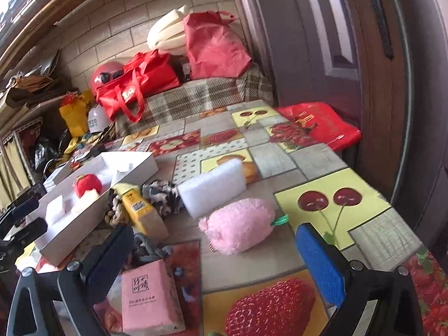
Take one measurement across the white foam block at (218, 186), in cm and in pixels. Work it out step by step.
Physical size: about 8.8 cm
Edge pixels: (183, 203), (243, 174)
Apparent size = sqrt((243 - 183)^2 + (203 - 174)^2) = 67 px
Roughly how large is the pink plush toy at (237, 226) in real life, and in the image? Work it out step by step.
Physical size: about 7.0 cm
Edge pixels: (209, 241), (273, 208)
Apparent size = sqrt((273 - 209)^2 + (241 - 208)^2) = 72 px
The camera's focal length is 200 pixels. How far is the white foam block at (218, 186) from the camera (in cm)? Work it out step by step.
Depth = focal length * physical size / apparent size = 200 * 8.8 / 67 = 26.3 cm
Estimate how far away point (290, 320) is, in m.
0.11
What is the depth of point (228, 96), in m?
0.76
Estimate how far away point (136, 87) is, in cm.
73.6
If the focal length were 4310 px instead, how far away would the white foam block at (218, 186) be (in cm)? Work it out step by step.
Depth = focal length * physical size / apparent size = 4310 * 8.8 / 67 = 566.1 cm
